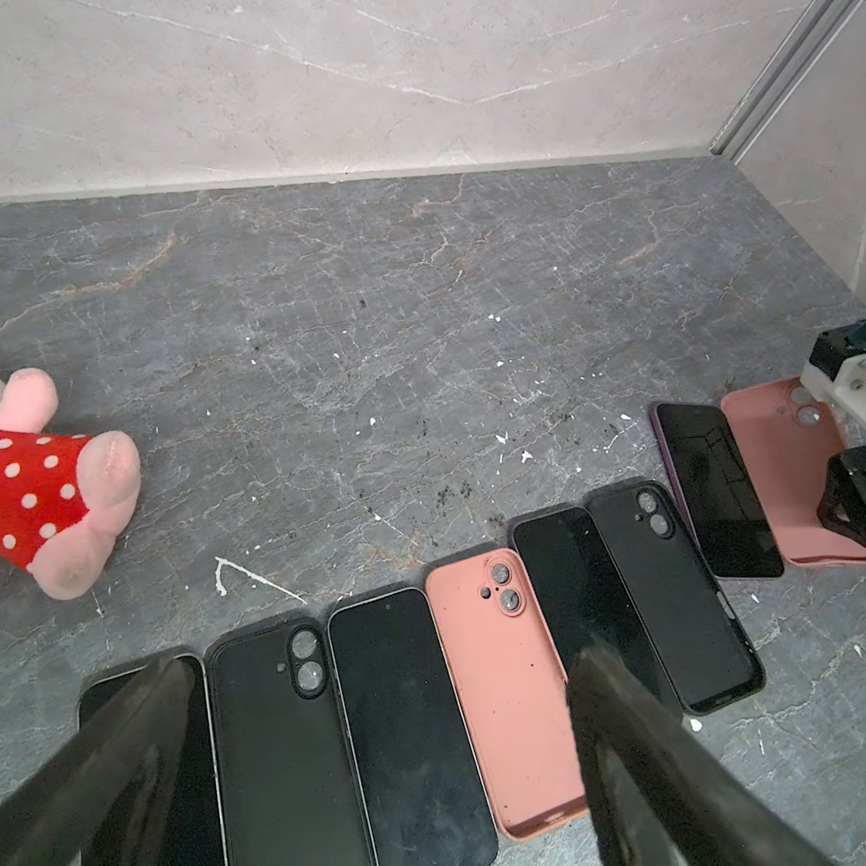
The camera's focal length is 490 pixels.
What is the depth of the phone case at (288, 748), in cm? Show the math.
Real span ≈ 7.3 cm
Edges: (218, 759), (344, 740)
Span in pixels = √((344 − 218)² + (759 − 740)²) = 127 px
Distance from the camera = focal length × real span / span in pixels = 490 × 7.3 / 127 = 28.2 cm
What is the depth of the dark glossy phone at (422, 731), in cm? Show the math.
Real span ≈ 7.1 cm
Edges: (352, 748), (464, 722)
Span in pixels = √((464 − 352)² + (748 − 722)²) = 115 px
Distance from the camera = focal length × real span / span in pixels = 490 × 7.1 / 115 = 30.3 cm
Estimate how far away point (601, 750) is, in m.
0.08
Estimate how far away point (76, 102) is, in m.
0.46
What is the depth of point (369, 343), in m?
0.45
